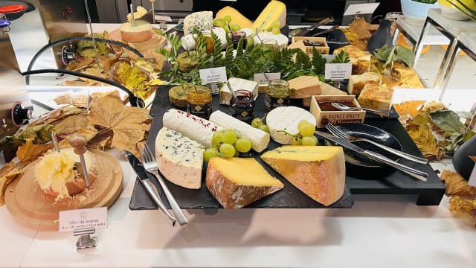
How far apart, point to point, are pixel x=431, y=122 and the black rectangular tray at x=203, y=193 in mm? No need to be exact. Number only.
542

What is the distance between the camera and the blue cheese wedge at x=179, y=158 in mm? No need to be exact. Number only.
825

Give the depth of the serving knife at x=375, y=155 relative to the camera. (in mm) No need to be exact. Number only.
854

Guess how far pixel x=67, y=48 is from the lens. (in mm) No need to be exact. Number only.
1239

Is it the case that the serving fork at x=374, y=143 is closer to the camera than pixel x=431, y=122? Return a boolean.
true

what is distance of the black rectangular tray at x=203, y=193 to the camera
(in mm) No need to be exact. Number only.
822

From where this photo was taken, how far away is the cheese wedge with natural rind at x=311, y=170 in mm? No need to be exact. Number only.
800

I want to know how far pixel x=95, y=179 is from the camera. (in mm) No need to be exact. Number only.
860

